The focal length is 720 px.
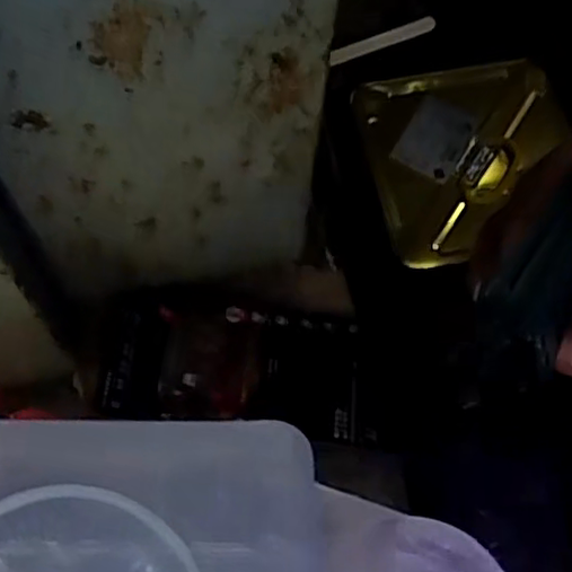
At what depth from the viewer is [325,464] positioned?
379 mm

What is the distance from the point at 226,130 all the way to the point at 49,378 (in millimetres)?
172

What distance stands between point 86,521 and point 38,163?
0.473 feet

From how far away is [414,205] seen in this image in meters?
0.727

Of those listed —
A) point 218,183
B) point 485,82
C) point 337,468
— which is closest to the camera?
point 218,183

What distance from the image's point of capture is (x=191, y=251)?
1.249 ft

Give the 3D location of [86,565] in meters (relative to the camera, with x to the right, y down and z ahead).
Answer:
(-0.059, 0.083, 0.211)

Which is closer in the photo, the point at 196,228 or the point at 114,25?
the point at 114,25

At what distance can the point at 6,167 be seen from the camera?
280 millimetres

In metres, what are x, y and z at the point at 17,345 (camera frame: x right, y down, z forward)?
(-0.130, 0.029, 0.342)

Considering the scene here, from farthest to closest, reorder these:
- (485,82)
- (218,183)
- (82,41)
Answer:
(485,82), (218,183), (82,41)

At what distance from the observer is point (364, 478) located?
0.381 metres

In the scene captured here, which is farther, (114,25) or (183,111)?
(183,111)

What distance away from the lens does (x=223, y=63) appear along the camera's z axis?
26.2 centimetres

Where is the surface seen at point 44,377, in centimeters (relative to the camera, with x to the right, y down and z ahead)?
(-12.9, 4.9, 37.7)

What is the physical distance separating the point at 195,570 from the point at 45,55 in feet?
0.558

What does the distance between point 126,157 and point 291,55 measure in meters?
0.081

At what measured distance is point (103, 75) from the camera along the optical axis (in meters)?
0.250

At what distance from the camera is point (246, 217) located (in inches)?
14.32

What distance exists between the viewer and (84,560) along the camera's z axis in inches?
8.31

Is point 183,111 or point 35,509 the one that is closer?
point 35,509

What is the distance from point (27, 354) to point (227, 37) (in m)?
0.192

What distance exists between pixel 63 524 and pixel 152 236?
0.174 m
